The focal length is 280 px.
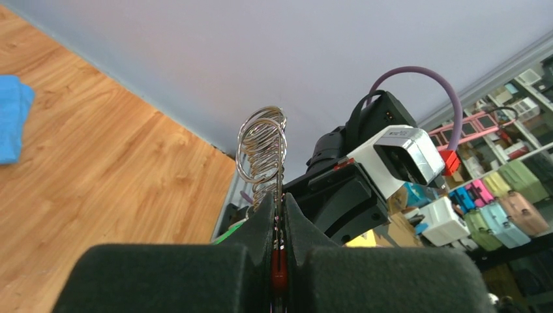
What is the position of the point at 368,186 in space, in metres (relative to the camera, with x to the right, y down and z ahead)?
(0.074, 0.023, 0.242)

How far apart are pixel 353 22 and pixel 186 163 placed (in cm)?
51.7

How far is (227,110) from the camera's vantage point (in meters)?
0.80

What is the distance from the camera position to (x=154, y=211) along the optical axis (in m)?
0.59

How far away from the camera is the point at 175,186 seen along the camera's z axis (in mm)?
655

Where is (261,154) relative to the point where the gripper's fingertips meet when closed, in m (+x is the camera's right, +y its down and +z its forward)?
(-0.011, -0.021, 0.015)

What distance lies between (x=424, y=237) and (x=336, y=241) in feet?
11.50

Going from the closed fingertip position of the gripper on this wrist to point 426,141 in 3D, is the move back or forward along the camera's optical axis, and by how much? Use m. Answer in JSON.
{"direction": "forward", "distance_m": 0.061}

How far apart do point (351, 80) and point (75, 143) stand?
628 mm

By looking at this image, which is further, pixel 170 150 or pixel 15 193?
pixel 170 150

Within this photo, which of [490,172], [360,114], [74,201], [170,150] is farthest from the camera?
[490,172]

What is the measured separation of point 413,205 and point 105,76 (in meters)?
3.40

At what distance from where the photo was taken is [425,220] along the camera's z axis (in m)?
3.27

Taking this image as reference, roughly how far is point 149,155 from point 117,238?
8.23 inches

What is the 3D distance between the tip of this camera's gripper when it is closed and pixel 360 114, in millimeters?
195

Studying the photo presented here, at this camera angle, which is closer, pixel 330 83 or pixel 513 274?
pixel 330 83

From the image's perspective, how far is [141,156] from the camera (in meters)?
0.64

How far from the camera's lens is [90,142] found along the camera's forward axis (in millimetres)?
577

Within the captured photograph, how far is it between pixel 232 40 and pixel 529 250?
375.1 centimetres

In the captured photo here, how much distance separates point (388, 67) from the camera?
0.68 metres

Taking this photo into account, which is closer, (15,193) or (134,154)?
(15,193)

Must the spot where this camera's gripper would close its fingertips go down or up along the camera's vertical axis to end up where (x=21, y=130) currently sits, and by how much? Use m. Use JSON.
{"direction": "up", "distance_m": 0.069}

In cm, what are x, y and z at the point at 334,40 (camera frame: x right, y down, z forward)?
(12.3, -27.3, 64.6)

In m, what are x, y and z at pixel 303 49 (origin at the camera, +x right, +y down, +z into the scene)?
(0.052, -0.261, 0.666)

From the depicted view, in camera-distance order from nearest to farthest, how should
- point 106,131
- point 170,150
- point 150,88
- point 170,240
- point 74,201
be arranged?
point 74,201 → point 170,240 → point 106,131 → point 170,150 → point 150,88

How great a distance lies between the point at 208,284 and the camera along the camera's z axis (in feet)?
0.10

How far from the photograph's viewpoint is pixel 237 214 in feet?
1.94
